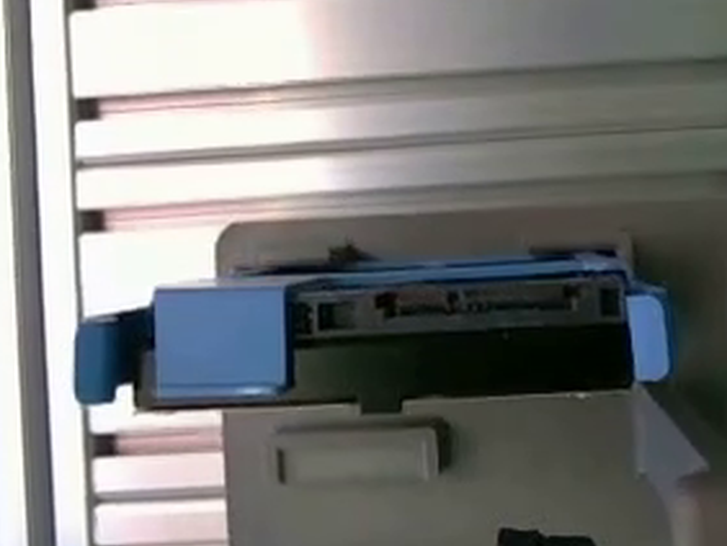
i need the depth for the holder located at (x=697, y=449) Approximately 0.24 metres.
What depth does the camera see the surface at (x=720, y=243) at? Approximately 0.34 metres.
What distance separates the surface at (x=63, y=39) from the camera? Approximately 0.37 metres.
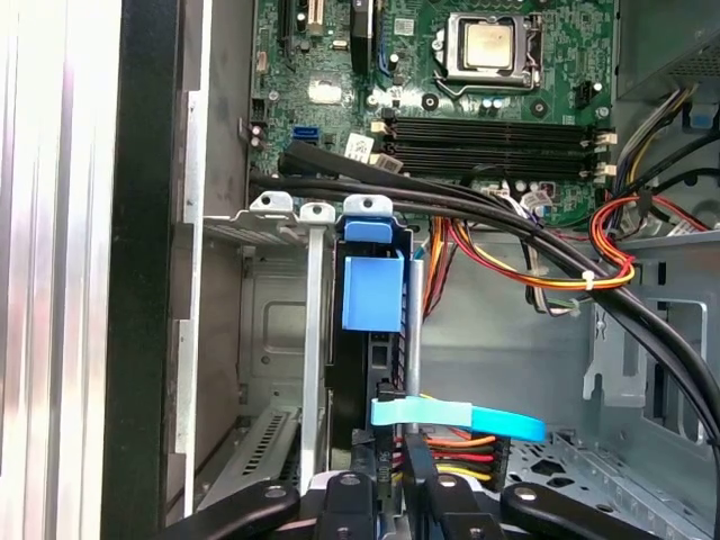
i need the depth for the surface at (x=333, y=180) Approximately 0.23 metres.
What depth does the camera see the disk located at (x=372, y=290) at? Approximately 0.16 metres.
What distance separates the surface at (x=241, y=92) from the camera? Approximately 0.27 metres.
